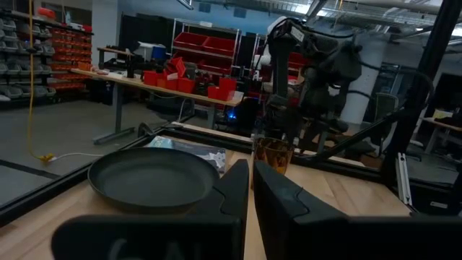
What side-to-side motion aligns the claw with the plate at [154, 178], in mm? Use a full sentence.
To line the gripper up with the plate at [154, 178], it needs to move 181 mm to the left.

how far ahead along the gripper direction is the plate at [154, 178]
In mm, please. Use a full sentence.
Counting only the direction the gripper points, the plate at [154, 178] is ahead of the jaw tips by 341 mm.

